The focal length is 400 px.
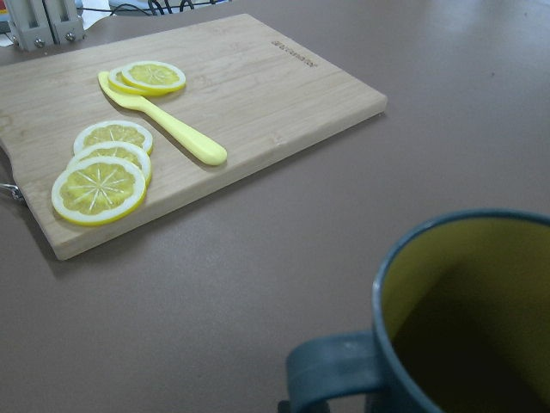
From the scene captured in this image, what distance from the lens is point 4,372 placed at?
0.205 m

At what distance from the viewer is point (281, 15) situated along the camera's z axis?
56.7cm

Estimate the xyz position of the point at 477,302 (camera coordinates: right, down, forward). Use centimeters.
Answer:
(7.5, 3.5, 14.8)

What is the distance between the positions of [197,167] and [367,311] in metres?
0.160

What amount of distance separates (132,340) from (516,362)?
0.187 meters

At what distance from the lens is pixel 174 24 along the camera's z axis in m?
0.502

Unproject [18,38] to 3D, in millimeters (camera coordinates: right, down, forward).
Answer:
(-269, -178, 415)

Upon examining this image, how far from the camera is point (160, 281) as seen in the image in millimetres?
251

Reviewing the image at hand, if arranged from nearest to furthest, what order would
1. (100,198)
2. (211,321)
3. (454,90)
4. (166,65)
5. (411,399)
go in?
(411,399) < (211,321) < (100,198) < (166,65) < (454,90)

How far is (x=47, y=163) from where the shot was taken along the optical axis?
0.290 m

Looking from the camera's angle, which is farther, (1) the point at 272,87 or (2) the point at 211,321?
(1) the point at 272,87

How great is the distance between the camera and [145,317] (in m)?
0.233

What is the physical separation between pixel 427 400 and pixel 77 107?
34.8cm

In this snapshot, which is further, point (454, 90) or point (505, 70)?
point (505, 70)

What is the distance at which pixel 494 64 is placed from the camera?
0.526m

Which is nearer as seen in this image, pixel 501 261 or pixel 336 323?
pixel 501 261

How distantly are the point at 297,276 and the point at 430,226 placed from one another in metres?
0.150

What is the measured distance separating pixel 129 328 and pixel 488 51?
57.9 cm

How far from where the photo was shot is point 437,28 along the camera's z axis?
59.3 cm

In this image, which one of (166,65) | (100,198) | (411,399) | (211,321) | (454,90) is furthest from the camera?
(454,90)

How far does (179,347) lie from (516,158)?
349 millimetres

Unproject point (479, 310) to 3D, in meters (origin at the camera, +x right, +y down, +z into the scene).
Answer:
(0.076, 0.038, 0.149)

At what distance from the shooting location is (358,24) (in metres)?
0.574
